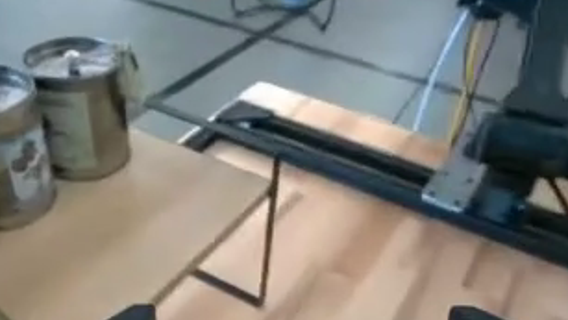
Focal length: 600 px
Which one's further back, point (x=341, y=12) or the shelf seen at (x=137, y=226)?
point (x=341, y=12)
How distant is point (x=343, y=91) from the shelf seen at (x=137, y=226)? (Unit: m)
about 2.512 meters
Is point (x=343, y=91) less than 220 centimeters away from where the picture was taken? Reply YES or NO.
NO
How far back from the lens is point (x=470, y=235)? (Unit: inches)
about 27.4 inches
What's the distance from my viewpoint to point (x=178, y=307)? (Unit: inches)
about 22.1 inches
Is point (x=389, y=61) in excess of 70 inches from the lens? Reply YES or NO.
YES
